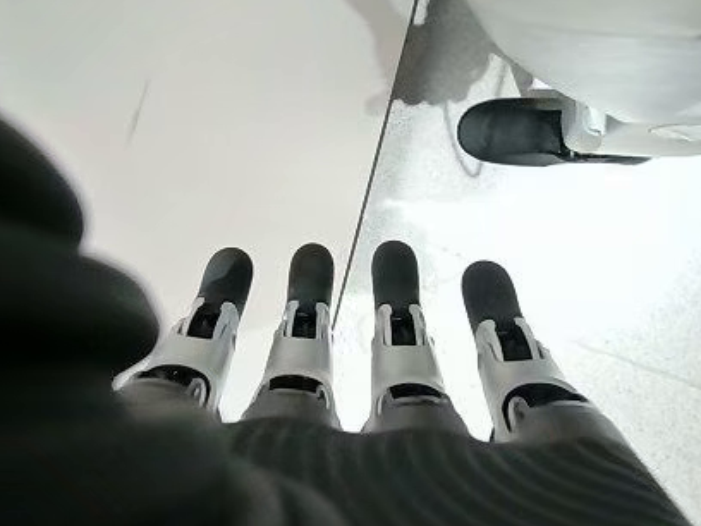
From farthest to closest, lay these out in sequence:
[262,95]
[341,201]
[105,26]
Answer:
[341,201] → [262,95] → [105,26]

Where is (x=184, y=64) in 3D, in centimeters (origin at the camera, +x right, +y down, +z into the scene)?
(-6.9, -8.3, 21.1)

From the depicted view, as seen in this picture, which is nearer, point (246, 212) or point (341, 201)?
point (246, 212)

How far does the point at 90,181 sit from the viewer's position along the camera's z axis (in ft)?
0.598

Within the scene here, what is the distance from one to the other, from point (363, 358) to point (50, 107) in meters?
0.498

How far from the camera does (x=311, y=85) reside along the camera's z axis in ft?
1.072

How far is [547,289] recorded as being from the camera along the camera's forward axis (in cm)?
54.5

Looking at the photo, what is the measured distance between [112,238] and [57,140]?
0.159ft

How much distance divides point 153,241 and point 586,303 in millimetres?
455

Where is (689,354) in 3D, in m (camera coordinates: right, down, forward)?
(0.330, 0.090, 0.523)

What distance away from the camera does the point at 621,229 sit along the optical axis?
0.518 m

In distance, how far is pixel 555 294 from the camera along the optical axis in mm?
544

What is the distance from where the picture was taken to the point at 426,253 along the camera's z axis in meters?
0.570

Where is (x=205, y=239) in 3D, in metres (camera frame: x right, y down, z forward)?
(-0.077, -0.013, 0.268)

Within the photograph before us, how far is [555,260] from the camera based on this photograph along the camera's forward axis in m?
0.538

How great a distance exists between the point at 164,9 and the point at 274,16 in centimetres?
8.4

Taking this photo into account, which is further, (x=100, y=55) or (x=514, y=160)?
(x=514, y=160)

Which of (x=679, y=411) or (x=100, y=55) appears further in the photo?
(x=679, y=411)

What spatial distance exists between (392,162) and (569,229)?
0.625 ft

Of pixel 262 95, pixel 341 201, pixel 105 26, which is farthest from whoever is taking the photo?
pixel 341 201

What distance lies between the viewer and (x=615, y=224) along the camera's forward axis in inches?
20.44

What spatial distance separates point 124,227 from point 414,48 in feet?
1.355

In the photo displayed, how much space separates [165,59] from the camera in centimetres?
20.0
